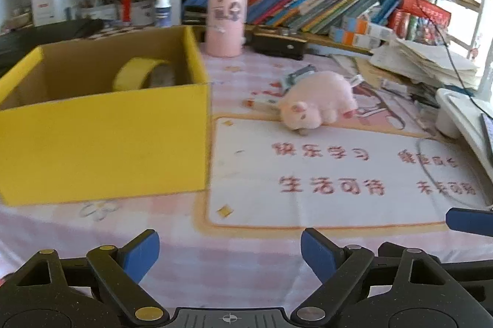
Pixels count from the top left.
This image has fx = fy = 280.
Query: Between the pink cylinder and the yellow tape roll, which is at greater depth?
Result: The pink cylinder, by depth.
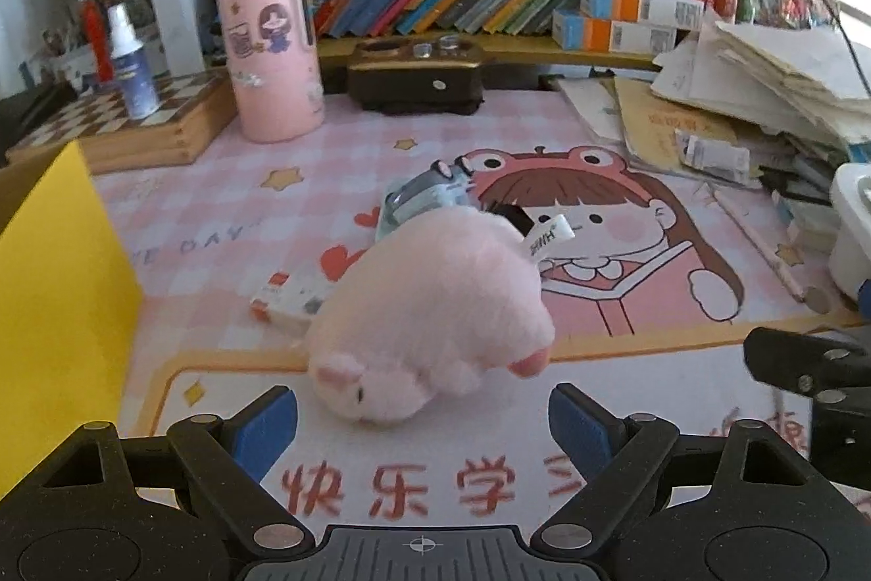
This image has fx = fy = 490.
Query: Between the counter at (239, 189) and the small red-and-white box at (288, 304), which is at greater depth?
Result: The counter, by depth.
